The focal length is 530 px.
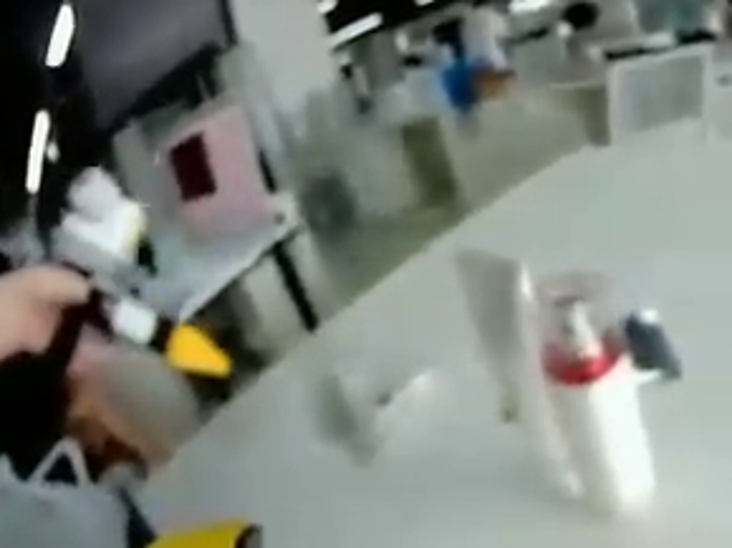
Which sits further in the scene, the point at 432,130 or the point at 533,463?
the point at 432,130

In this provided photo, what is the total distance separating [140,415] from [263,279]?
79.1 cm

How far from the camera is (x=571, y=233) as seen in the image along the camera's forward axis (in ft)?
2.424

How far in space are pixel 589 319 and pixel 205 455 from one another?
52.5 centimetres

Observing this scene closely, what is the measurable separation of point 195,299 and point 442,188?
3.150 m

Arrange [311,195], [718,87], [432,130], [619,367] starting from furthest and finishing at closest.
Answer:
[311,195] > [432,130] > [718,87] > [619,367]

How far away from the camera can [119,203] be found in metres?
0.416

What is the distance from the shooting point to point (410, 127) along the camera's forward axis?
367.8 cm

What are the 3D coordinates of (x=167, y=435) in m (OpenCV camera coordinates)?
(-0.762, 0.546, 1.805)

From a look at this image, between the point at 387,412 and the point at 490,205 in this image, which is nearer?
the point at 387,412

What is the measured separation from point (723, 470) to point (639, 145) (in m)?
0.937

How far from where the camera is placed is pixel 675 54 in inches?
60.00

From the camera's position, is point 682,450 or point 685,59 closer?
point 682,450

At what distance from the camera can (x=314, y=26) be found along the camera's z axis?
15.148ft

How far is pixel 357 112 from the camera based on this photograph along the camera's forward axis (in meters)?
3.950

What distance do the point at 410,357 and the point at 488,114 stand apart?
8.118 ft

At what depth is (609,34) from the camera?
477.1cm

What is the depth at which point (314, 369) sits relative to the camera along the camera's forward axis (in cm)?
69.2

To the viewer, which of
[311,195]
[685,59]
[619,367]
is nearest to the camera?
[619,367]

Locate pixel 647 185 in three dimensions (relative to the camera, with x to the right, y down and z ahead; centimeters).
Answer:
(46.2, -15.5, 79.8)

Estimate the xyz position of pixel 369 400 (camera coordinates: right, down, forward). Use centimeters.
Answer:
(0.0, 13.3, 56.8)

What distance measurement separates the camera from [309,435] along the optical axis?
0.557m

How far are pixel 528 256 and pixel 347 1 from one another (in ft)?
18.252
